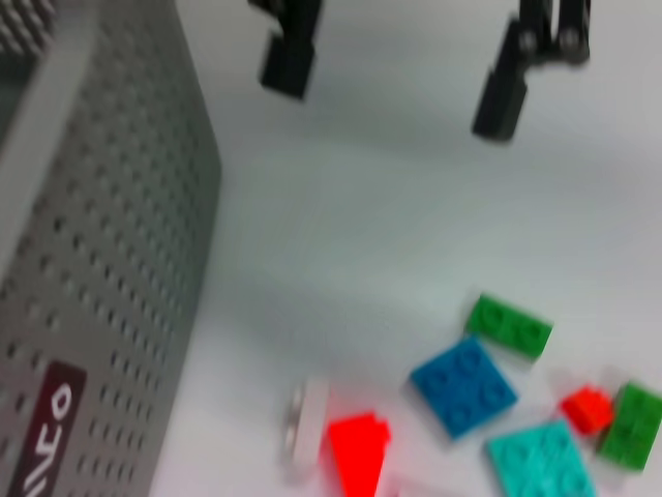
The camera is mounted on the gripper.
The camera sees the bin wall @ <104, 281> at a depth of 176 millimeters.
The distance between the camera and the spot at pixel <224, 166> comes out to 303 millimeters.
The green block @ <507, 324> lies at roughly 257 millimeters from the camera.
